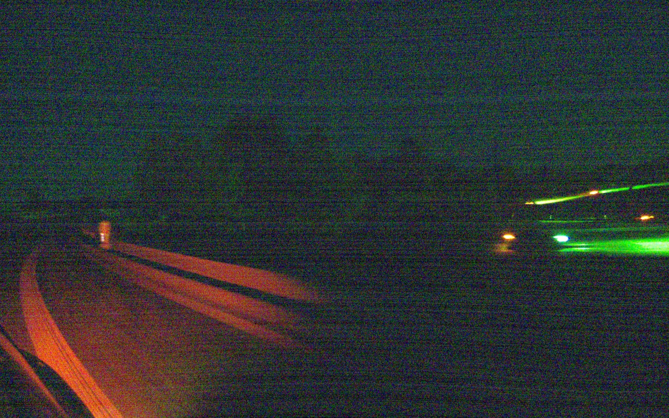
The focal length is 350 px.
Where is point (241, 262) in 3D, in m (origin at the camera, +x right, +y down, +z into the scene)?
(-5.99, 3.58, 23.66)

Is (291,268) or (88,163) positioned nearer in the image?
(88,163)

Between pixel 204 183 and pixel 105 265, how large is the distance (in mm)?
10048

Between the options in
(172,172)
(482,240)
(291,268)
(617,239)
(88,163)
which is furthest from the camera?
(617,239)

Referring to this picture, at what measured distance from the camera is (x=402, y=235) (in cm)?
1692

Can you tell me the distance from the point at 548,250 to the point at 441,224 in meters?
19.4

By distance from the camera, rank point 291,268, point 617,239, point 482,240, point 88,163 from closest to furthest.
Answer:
point 88,163, point 482,240, point 291,268, point 617,239

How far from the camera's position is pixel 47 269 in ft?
27.3

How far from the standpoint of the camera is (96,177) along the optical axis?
276 inches

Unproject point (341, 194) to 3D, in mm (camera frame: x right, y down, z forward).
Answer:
(985, -1080, 28267)

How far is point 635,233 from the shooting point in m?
31.6

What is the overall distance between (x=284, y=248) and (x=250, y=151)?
9.70 metres

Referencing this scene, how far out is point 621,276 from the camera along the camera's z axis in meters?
16.6

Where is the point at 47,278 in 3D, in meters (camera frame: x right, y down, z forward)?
(-6.32, 1.55, 7.81)

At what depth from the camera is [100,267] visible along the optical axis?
7.81m

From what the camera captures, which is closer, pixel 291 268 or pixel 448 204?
pixel 448 204

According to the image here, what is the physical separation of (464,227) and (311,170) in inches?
562

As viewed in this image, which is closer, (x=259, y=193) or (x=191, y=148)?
(x=191, y=148)

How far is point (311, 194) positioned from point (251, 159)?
207 inches

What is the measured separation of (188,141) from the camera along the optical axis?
17634 millimetres

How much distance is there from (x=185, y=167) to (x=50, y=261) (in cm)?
971

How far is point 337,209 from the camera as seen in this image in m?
28.1

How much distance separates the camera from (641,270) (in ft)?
59.7
